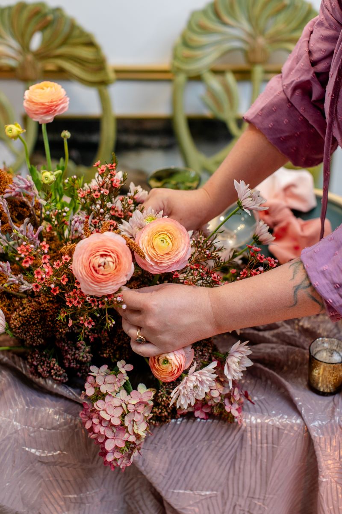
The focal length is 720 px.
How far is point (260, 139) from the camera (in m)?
1.107
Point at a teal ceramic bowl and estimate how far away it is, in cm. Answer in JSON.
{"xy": [175, 178], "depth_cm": 131.0}
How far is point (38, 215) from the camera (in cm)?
101.7
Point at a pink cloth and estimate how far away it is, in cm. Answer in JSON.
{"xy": [283, 216], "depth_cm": 136.8}
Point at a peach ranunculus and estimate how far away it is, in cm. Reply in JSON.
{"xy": [102, 264], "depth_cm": 80.1}
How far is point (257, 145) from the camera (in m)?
1.106
